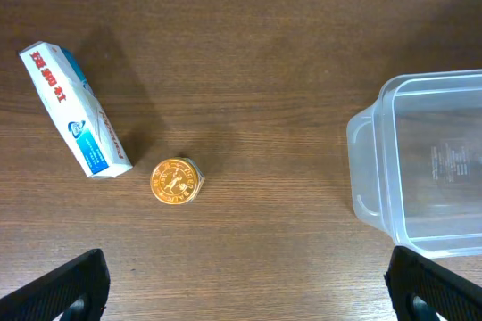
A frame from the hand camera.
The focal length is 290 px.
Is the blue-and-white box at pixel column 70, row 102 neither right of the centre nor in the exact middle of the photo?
yes

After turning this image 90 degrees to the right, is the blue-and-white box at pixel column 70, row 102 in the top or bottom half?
top

